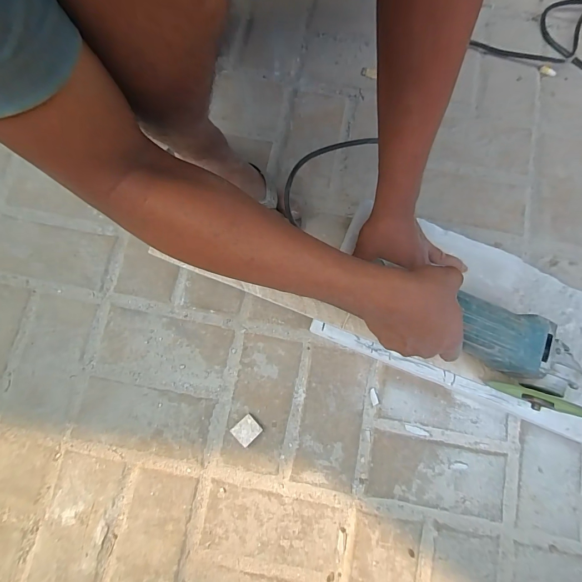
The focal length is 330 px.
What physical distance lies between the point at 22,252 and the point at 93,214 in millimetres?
124

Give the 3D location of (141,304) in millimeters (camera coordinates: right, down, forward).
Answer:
(-231, 21, 506)

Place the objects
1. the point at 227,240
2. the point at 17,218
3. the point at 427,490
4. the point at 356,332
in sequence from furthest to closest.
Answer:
the point at 17,218
the point at 427,490
the point at 356,332
the point at 227,240

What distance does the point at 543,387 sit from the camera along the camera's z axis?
353 mm

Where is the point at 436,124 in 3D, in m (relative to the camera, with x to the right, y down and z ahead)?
(0.136, -0.156, 0.306)

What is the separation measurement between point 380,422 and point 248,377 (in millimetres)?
205

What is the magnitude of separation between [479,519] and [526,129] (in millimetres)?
619

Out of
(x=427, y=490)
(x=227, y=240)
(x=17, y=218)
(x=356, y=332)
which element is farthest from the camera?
(x=17, y=218)

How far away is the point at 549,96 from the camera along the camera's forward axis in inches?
22.72

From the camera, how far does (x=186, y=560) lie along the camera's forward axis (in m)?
0.45

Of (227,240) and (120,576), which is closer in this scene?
(227,240)

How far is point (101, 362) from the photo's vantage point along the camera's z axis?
49.2cm

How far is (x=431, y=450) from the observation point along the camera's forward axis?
0.47 metres

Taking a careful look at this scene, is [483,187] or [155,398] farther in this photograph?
[483,187]

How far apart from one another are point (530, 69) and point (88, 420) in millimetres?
936

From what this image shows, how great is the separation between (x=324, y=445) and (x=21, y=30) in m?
0.50

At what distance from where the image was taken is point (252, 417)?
477 mm

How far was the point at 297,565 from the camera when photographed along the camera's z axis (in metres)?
0.45

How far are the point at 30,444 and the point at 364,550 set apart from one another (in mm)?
496

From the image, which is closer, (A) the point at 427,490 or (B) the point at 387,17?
(B) the point at 387,17

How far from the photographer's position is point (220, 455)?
1.540 feet

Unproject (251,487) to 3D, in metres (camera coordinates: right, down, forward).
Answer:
(-0.056, 0.280, 0.465)

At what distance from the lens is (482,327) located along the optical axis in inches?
13.11
